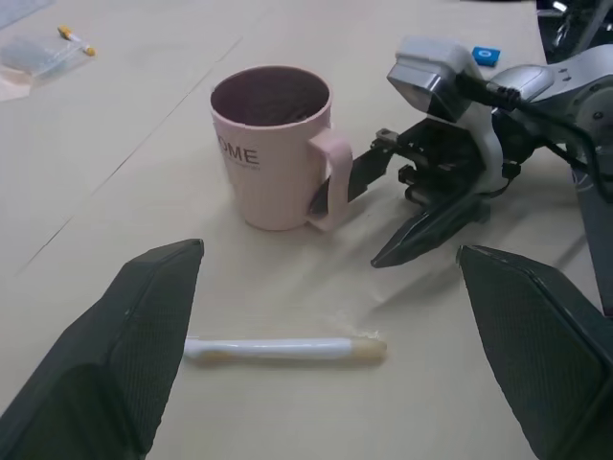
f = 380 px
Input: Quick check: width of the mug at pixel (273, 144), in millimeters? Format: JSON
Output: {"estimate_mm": 79}
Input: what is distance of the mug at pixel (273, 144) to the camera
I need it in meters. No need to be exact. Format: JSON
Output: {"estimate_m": 0.23}
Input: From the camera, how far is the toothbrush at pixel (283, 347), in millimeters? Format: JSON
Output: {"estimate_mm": 232}
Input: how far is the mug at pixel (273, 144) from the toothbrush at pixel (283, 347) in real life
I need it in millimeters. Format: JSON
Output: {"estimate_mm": 125}
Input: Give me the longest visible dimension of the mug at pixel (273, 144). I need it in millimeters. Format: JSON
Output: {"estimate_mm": 116}
